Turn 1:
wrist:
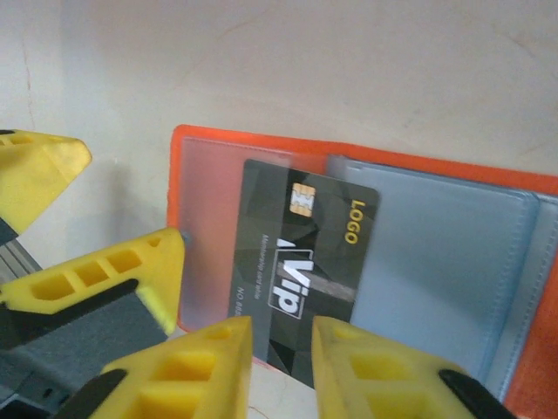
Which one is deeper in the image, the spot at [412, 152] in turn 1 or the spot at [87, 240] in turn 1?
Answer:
My answer is the spot at [87, 240] in turn 1.
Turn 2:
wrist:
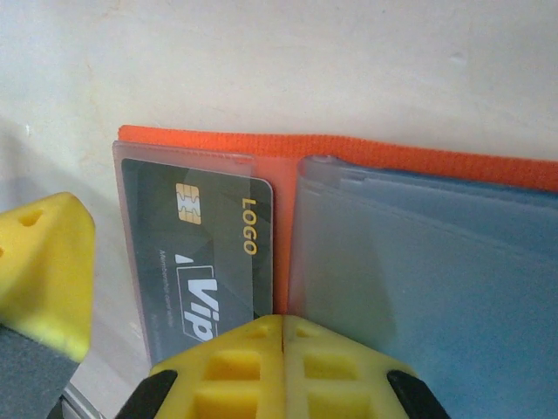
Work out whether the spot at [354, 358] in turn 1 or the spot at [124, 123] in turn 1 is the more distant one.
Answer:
My answer is the spot at [124, 123] in turn 1.
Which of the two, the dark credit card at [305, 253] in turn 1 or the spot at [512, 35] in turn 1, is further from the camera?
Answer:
My answer is the dark credit card at [305, 253] in turn 1.
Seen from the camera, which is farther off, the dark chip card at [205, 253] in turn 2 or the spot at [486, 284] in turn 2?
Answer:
The dark chip card at [205, 253] in turn 2, I'd say.
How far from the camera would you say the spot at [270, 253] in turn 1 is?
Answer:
The spot at [270, 253] in turn 1 sits about 14.6 cm away.
